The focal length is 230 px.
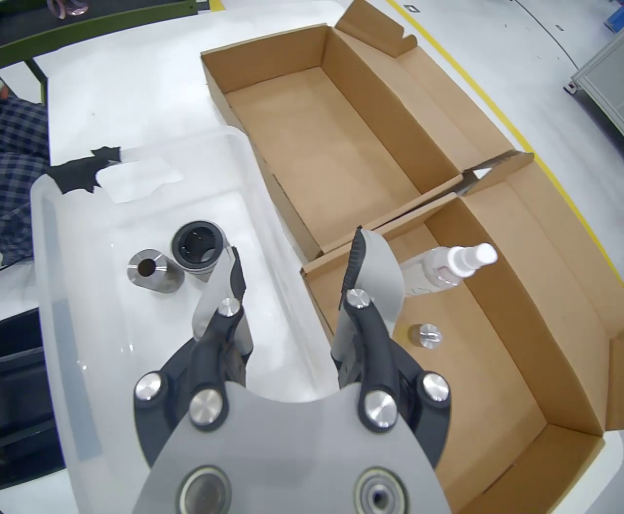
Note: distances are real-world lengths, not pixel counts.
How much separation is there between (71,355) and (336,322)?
0.29 meters

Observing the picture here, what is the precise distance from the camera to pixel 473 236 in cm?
27.2

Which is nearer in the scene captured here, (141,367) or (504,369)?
(141,367)

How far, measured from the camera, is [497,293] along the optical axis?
271 millimetres

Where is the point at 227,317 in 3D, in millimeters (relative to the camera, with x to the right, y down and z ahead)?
(-27, 26, 84)

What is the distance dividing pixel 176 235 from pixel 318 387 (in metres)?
0.22

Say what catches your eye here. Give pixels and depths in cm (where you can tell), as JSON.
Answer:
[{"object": "black-bored cylindrical bearing", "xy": [197, 243], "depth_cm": 24.3}, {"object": "white spray bottle", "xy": [453, 266], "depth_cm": 18.6}, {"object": "shorter metal bushing", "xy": [154, 270], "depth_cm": 23.7}, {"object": "clear plastic bin", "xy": [58, 302]}]

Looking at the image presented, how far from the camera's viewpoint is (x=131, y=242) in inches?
11.06

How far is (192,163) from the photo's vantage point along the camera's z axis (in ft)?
0.82

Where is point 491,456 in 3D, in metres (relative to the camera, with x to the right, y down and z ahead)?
(0.224, 0.249, 0.239)

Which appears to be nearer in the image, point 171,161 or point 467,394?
point 171,161

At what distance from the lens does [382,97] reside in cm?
33.2

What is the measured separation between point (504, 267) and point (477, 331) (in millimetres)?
93

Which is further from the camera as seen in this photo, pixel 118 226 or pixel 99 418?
pixel 118 226

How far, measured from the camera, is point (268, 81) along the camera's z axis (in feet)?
1.27

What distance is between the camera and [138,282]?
222 mm

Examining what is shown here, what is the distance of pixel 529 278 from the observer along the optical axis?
0.841 ft

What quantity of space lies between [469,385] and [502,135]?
0.44 meters
